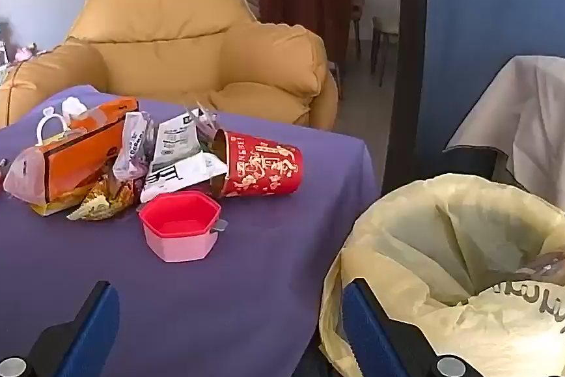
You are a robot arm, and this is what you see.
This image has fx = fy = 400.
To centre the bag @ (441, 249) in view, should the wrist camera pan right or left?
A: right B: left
A
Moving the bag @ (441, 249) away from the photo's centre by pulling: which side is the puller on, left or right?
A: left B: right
B
